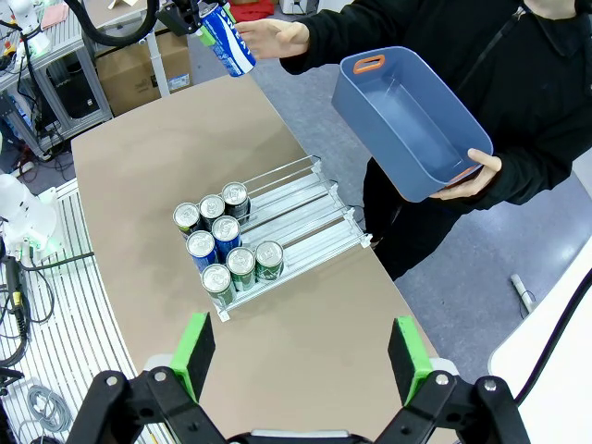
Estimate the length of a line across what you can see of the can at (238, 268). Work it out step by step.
Physical span ≈ 4.4 cm
Edge pixels: (229, 269), (254, 268)
Apparent span = √((254 − 229)² + (269 − 268)²) = 25 px
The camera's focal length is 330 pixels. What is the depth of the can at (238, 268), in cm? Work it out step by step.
Depth = focal length × physical span ÷ apparent span = 330 × 4.4 ÷ 25 = 58.1 cm
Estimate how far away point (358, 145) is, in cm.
202.3
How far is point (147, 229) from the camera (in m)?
0.734
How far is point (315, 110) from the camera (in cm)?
210.0
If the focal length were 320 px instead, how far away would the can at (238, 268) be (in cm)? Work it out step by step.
Depth = focal length × physical span ÷ apparent span = 320 × 4.4 ÷ 25 = 56.3 cm
